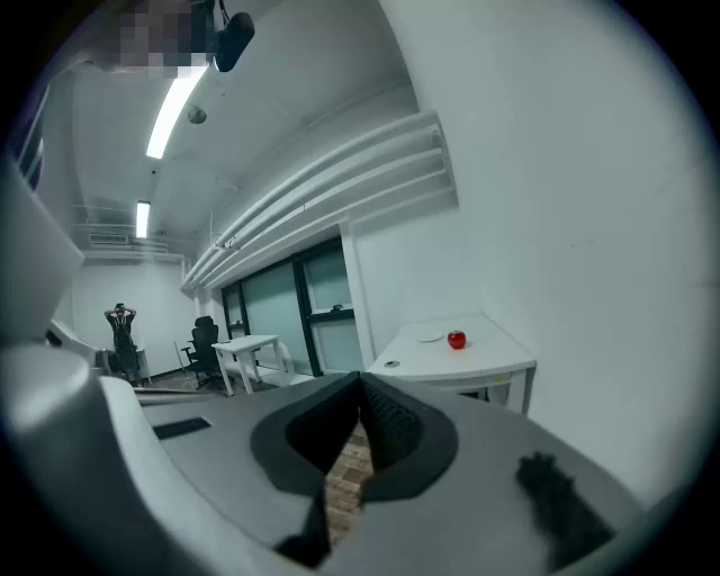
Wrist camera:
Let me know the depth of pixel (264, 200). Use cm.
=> 128.5 cm or so.
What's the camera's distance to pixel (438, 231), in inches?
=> 47.2 in, roughly.
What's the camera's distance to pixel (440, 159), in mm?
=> Its depth is about 1100 mm.
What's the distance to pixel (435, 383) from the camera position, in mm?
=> I'd estimate 521 mm.
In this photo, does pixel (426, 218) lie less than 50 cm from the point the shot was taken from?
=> no
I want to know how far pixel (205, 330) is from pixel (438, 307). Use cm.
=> Roughly 350.1 cm.
